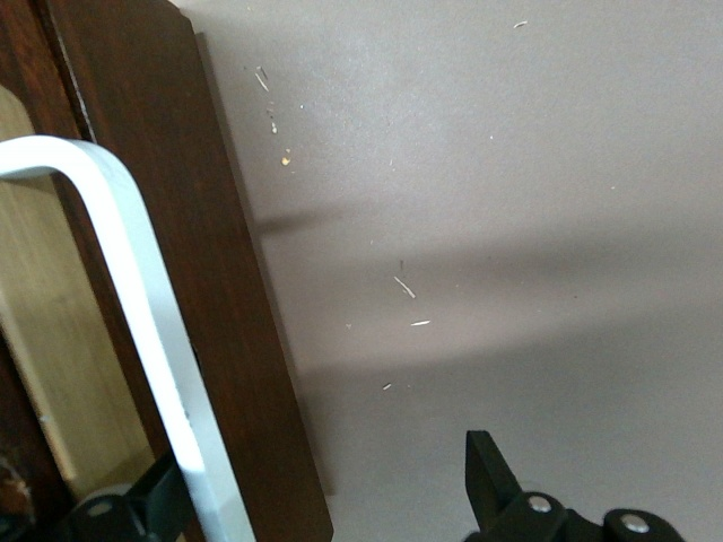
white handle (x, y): 147,338
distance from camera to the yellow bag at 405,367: Yellow bag not found
